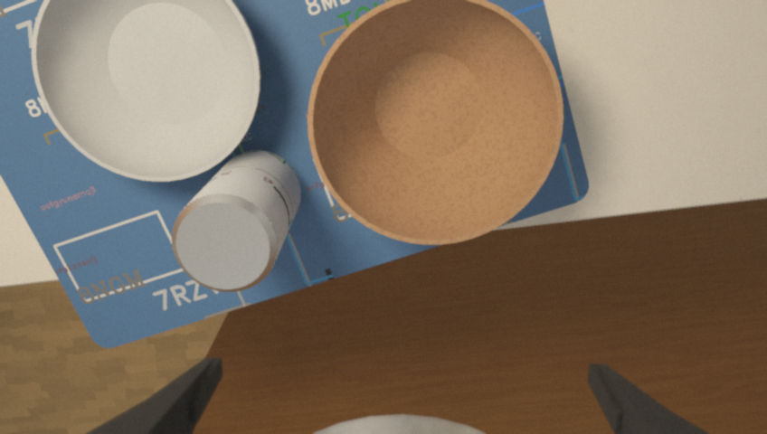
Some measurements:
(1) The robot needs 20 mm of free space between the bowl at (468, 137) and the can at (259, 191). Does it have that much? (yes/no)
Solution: yes
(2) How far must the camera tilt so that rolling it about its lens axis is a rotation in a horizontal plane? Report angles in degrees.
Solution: ~19 deg
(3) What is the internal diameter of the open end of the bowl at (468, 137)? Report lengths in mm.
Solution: ~159 mm
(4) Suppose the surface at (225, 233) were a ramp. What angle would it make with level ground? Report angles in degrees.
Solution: ~0 deg
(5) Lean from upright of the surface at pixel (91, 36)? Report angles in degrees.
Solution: ~50 deg
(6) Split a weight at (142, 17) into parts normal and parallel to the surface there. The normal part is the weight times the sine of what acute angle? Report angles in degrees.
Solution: ~90 deg
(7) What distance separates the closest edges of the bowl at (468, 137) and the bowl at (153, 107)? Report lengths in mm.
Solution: ~43 mm
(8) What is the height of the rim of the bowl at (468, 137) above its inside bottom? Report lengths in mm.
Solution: ~74 mm
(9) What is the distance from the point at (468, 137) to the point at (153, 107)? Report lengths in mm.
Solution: ~241 mm
